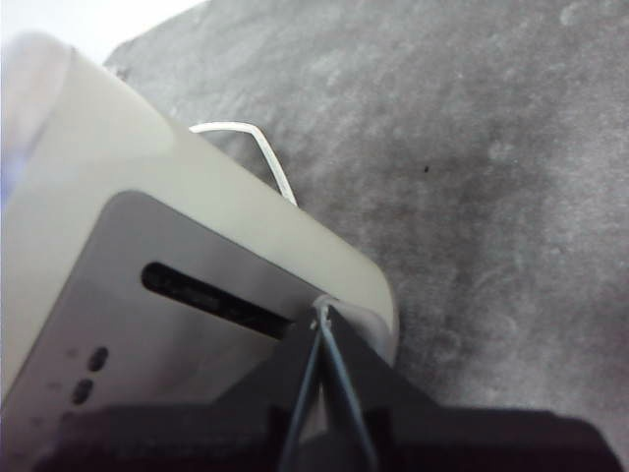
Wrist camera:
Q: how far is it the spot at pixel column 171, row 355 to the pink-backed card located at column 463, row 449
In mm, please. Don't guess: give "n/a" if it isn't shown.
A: n/a
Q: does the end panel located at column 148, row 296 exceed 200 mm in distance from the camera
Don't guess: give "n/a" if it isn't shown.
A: no
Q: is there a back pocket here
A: no
